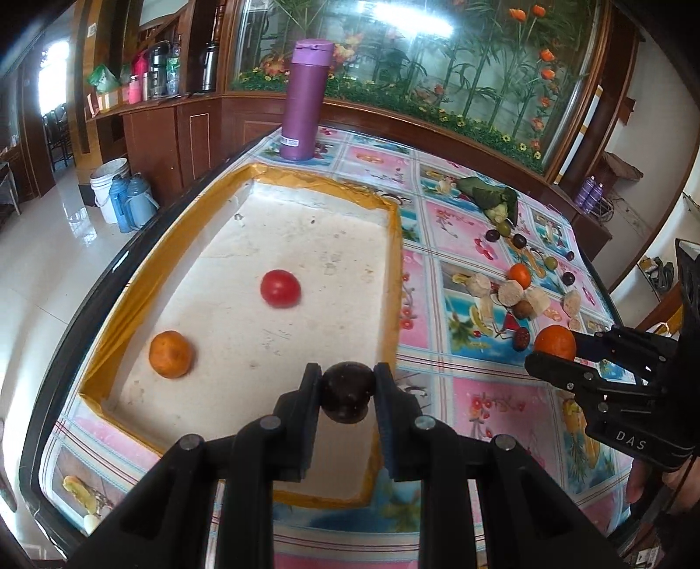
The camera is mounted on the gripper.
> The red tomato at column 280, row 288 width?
About 3.2 centimeters.
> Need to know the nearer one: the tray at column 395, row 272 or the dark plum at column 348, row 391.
The closer one is the dark plum.
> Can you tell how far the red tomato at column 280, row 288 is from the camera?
Approximately 20.1 centimeters.
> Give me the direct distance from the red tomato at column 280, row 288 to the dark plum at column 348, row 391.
Somewhere around 11.8 centimeters.
